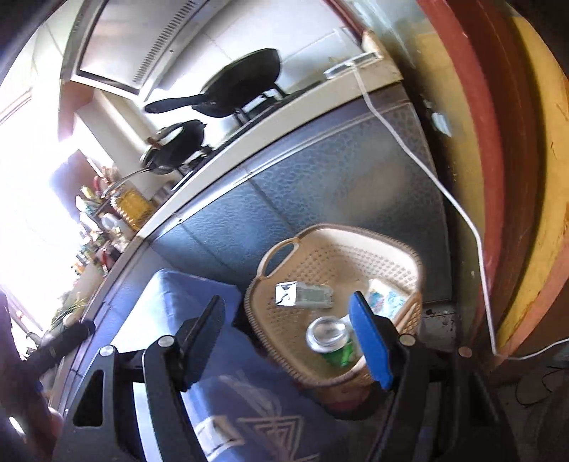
[request] which one closer to camera, point column 256, row 230 or point column 165, row 305?
[reply] point column 165, row 305
[request] which is deeper point column 163, row 164 or point column 259, row 410
[reply] point column 163, row 164
[request] Find the distance between point column 412, row 110 and the camera. Answer in inches.
[reply] 10.1
[request] Point column 301, row 253 nearer to the lens than point column 205, row 212?
[reply] yep
[request] How far is it from point column 259, row 410 over to point column 163, row 164? Answer in inches.
[reply] 32.8
